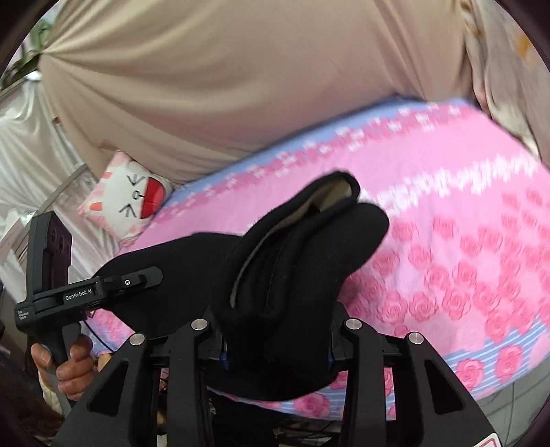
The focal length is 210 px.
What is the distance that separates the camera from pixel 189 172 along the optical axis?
0.771 metres

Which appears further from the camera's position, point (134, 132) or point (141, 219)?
point (141, 219)

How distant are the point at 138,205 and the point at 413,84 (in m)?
1.054

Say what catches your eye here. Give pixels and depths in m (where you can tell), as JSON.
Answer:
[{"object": "pink bedspread", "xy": [447, 213], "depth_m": 0.199}, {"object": "black pants", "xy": [292, 261]}]

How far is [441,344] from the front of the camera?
0.120m

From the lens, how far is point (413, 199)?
0.797ft

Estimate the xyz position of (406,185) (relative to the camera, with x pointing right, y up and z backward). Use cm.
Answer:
(18.8, 6.7, -26.6)

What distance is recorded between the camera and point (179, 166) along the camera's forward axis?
74.9 cm

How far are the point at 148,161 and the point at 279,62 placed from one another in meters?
0.661

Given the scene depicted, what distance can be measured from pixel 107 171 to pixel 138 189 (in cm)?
20.0

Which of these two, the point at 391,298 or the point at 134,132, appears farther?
the point at 134,132

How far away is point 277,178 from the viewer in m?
0.482

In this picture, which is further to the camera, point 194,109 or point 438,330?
point 194,109

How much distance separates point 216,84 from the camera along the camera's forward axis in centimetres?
43.4

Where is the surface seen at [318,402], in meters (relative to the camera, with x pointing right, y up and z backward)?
(0.032, -0.137, -0.127)

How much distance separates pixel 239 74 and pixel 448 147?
18.96 inches

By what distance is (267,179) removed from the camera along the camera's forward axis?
505mm

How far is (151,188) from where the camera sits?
78.5cm
